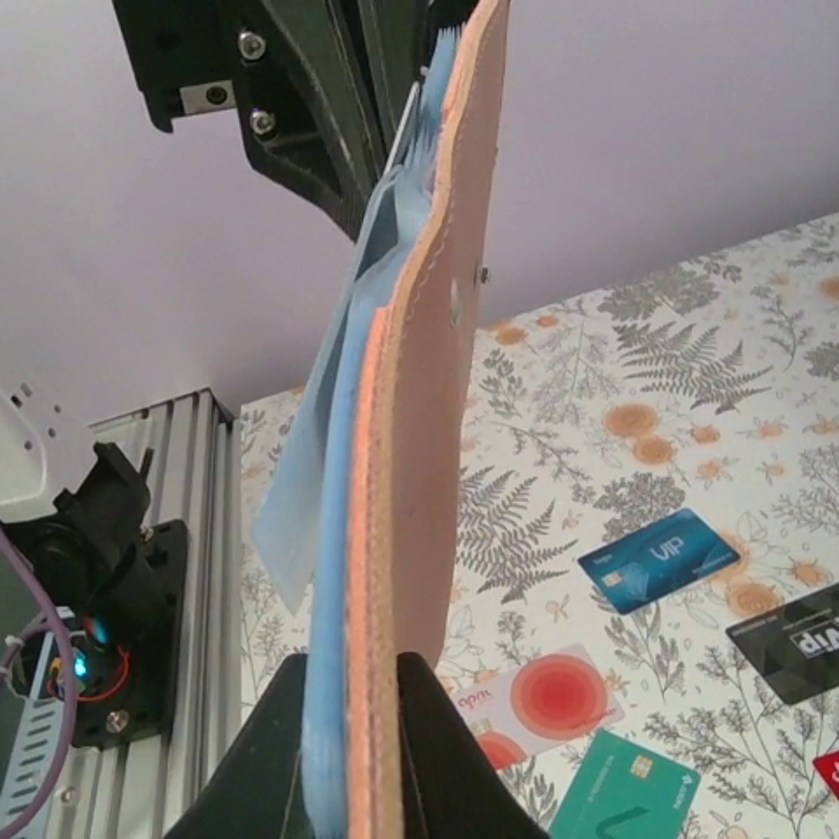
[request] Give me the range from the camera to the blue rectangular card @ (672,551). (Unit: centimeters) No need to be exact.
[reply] ~48cm
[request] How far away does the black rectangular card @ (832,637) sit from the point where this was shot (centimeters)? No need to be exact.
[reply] ~41cm
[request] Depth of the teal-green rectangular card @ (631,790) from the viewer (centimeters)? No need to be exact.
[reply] ~38cm
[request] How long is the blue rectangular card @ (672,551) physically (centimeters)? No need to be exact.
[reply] ~8cm
